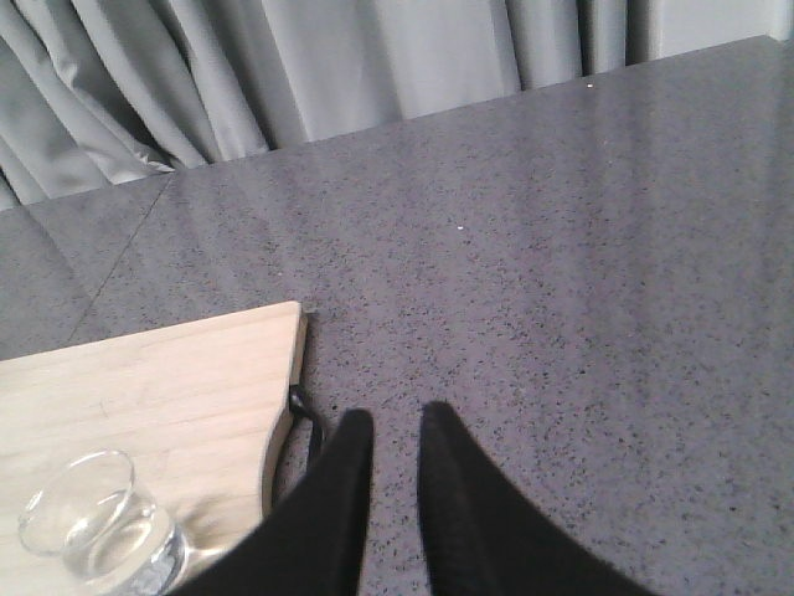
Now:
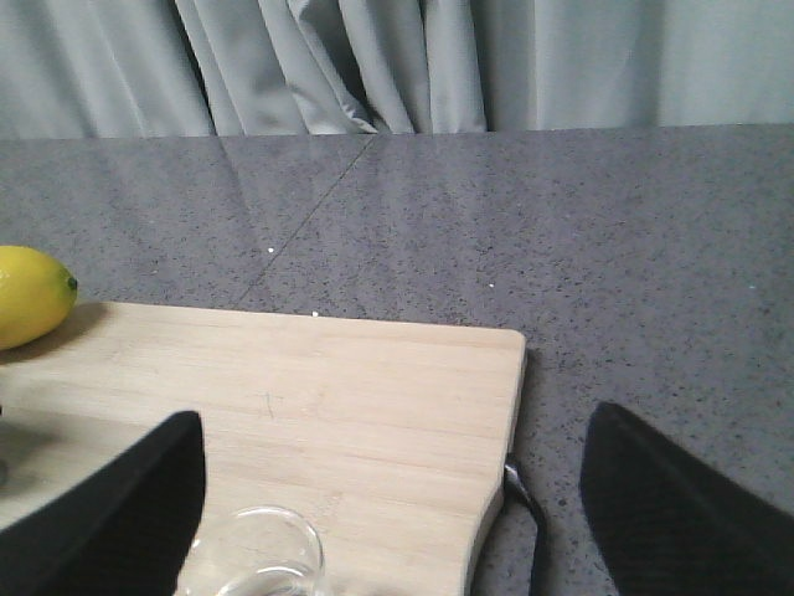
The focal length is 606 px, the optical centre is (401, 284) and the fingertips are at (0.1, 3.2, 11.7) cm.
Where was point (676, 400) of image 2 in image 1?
[409, 318]
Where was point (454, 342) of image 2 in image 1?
[247, 321]
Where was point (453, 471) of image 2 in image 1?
[250, 408]
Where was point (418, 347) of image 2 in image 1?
[220, 332]
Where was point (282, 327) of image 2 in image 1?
[105, 350]
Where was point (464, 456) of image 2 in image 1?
[258, 396]
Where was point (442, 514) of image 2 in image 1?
[243, 438]
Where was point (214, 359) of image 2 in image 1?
[50, 390]
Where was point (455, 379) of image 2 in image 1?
[250, 347]
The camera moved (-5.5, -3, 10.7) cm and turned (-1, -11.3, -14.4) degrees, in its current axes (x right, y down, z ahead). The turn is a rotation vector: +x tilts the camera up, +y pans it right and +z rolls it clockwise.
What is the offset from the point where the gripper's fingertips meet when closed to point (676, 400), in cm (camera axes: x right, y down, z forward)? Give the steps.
Same point in image 1: (409, 318)
Lens distortion: small
Without the rotation = (409, 318) rotated by (1, 11.3, 14.4) degrees = (521, 324)
Parallax in x = 521 - 676 = -155 px
Pixels from centre = 521 - 401 = 120 px
Depth = (focal length * move right - pixels from centre * move ahead) / parallax = (606 * (-5.5) - 120 * 10.7) / (-155) = (-3333 - 1284) / (-155) = -4617 / (-155) = 29.8 cm
Right of the camera ≈ 13.3 cm
Down from the camera ≈ 5.6 cm
From the fingertips = (right, down, depth) - fingertips = (13.3, 5.6, 29.8) - (0.1, 3.2, 11.7) = (13.2, 2.4, 18.1) cm
Between the fingers? no
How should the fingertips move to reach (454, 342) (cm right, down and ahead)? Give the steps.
Same point in image 1: (247, 321)
Lens distortion: small
Without the rotation = (247, 321) rotated by (1, 11.3, 14.4) degrees = (366, 286)
Parallax in x = 366 - 454 = -88 px
Pixels from centre = 366 - 401 = -35 px
Depth = (focal length * move right - pixels from centre * move ahead) / parallax = (606 * (-5.5) - (-35) * 10.7) / (-88) = (-3333 - (-374.5)) / (-88) = -2958.5 / (-88) = 33.6 cm
Right of the camera = (x - centre x) * depth / focal length = (454 - 401) * 33.6 / 606 = 2.9 cm
Down from the camera = (y - centre y) * depth / focal length = (342 - 284) * 33.6 / 606 = 3.2 cm
From the fingertips = (right, down, depth) - fingertips = (2.9, 3.2, 33.6) - (0.1, 3.2, 11.7) = (2.8, 0.0, 21.9) cm
Between the fingers? no
